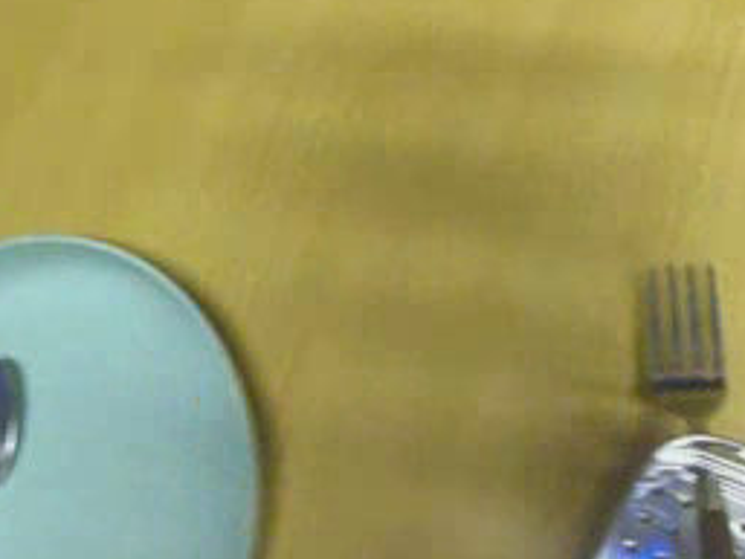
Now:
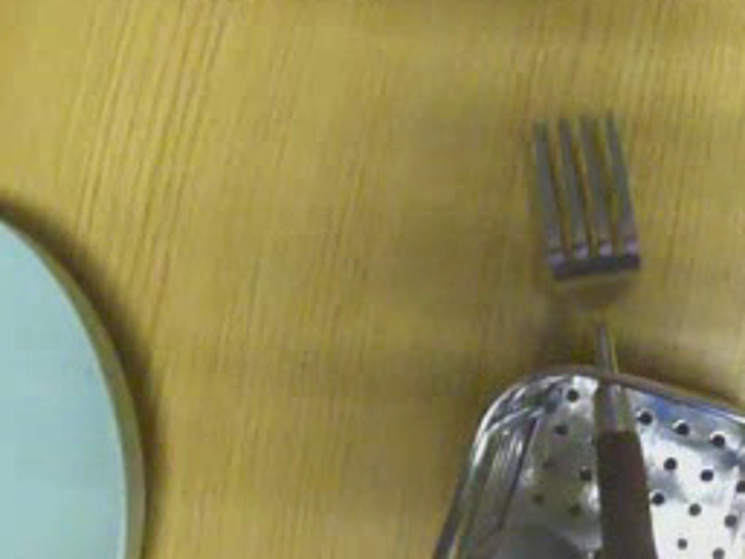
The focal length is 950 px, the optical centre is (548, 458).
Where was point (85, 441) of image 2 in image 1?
[196, 489]
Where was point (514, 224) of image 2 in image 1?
[618, 349]
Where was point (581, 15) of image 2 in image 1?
[688, 181]
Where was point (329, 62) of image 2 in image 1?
[472, 191]
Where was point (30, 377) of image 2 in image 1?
[151, 425]
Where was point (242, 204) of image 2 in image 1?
[380, 301]
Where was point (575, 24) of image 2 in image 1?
[682, 188]
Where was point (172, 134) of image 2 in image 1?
[323, 232]
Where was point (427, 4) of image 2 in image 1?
[561, 154]
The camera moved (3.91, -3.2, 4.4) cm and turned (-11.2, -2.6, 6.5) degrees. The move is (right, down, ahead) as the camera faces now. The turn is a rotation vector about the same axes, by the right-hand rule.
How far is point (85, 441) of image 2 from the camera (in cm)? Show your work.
In image 1: (196, 489)
Lens distortion: too large to triangulate
Estimated depth ~ 28.9 cm
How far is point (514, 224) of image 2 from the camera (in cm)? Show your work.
In image 1: (618, 349)
Lens distortion: too large to triangulate
Estimated depth ~ 26.7 cm
